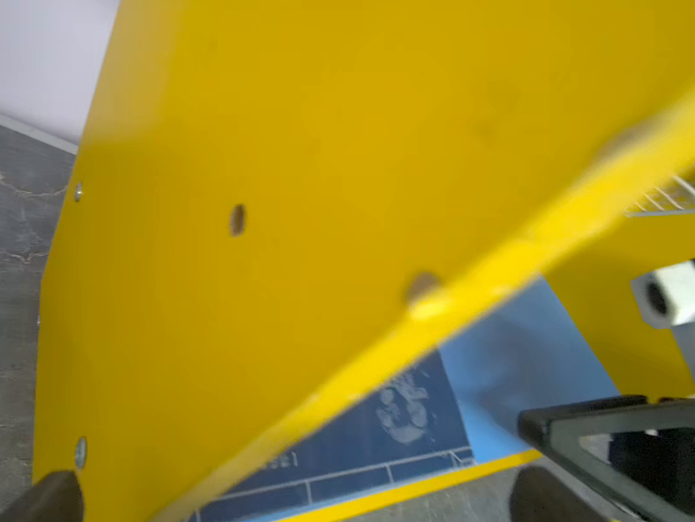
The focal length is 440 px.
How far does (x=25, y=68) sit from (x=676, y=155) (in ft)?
1.613

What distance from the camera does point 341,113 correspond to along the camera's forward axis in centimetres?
6.3

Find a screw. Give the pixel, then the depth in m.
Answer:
(80, 449), 0.155 m

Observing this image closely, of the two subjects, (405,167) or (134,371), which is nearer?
(405,167)

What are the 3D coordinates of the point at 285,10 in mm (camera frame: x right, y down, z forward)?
(-11, -42, 77)

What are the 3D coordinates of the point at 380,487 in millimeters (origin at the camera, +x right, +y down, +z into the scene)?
(14, 97, 208)

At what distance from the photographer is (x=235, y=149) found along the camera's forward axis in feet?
0.283

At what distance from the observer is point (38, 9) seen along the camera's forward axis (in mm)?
337

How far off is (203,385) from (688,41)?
8.4 cm

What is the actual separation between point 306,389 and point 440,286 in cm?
2.6

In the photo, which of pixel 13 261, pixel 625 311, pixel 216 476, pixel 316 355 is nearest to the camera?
pixel 316 355

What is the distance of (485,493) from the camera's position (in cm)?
49.6

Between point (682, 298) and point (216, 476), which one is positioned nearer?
point (216, 476)

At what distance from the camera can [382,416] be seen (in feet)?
0.747

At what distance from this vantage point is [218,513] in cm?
15.6

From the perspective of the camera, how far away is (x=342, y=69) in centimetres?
6.4

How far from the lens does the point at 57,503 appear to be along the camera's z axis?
0.265 ft
